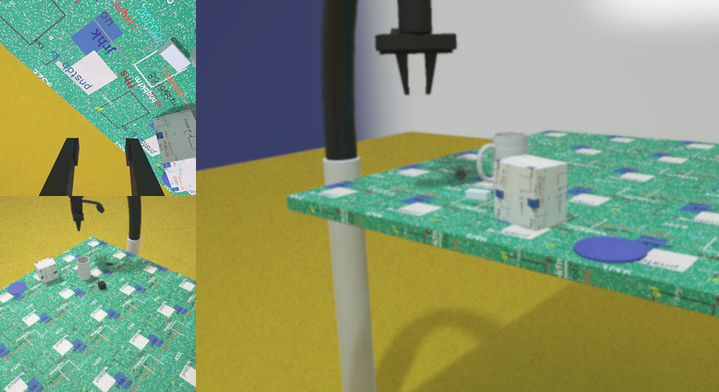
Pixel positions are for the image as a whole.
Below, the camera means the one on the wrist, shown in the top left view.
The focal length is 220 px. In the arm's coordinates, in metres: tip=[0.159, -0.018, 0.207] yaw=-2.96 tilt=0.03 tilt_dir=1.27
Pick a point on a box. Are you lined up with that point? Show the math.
Box: at (183, 152)
Where the gripper would land: (104, 28)
Gap right in the picture ≈ 0.124 m
Gap up in the picture ≈ -0.157 m
Picture right, in the arm's axes = (cos(yaw), sin(yaw)) = (cos(-2.96), sin(-2.96)) = (-0.984, -0.181)
Picture up, in the arm's axes = (-sin(yaw), cos(yaw)) = (0.181, -0.984)
Move = gap right × picture right + gap up × picture up = 0.124 × (-0.984, -0.181) + (-0.157) × (0.181, -0.984) = (-0.150, 0.132) m
Goal = tip + move = (0.159, -0.018) + (-0.150, 0.132) = (0.009, 0.114) m
Distance to move = √((-0.150)² + 0.132²) = 0.200 m
Lined up (within 0.02 m)? 0.200 ≥ 0.02, so no
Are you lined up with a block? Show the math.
Block: at (174, 56)
Where the gripper would land: (104, 28)
Gap right in the picture ≈ 0.099 m
Gap up in the picture ≈ -0.032 m
Picture right, in the arm's axes = (cos(yaw), sin(yaw)) = (cos(-2.96), sin(-2.96)) = (-0.984, -0.181)
Picture up, in the arm's axes = (-sin(yaw), cos(yaw)) = (0.181, -0.984)
Move = gap right × picture right + gap up × picture up = 0.099 × (-0.984, -0.181) + (-0.032) × (0.181, -0.984) = (-0.103, 0.014) m
Goal = tip + move = (0.159, -0.018) + (-0.103, 0.014) = (0.056, -0.004) m
Distance to move = √((-0.103)² + 0.014²) = 0.104 m
Lined up (within 0.02 m)? 0.104 ≥ 0.02, so no
